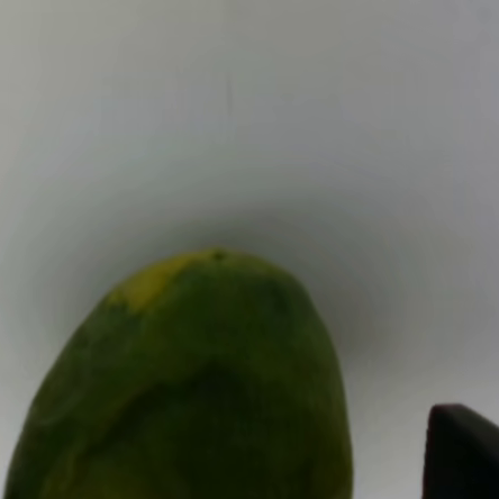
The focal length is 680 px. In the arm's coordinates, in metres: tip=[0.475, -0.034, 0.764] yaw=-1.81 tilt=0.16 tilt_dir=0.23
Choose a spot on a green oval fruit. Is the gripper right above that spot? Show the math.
Green oval fruit: pixel (191, 435)
Spot straight below the gripper: (192, 449)
Error right in the image ≈ 0.001 m
Error up in the image ≈ 0.009 m
Image right, in the arm's axes = (cos(yaw), sin(yaw)) = (cos(-1.81), sin(-1.81)) = (-0.237, -0.972)
Image up, in the arm's axes = (-sin(yaw), cos(yaw)) = (0.972, -0.237)
Move = error right * image right + error up * image up = 0.001 * (-0.237, -0.972) + 0.009 * (0.972, -0.237) = (0.009, -0.003) m
Target = tip + move = (0.475, -0.034) + (0.009, -0.003) = (0.484, -0.037) m
Length of the move = sqrt(0.009^2 + (-0.003)^2) = 0.009 m
Lined up (within 0.02 m)? 0.009 < 0.02, so yes
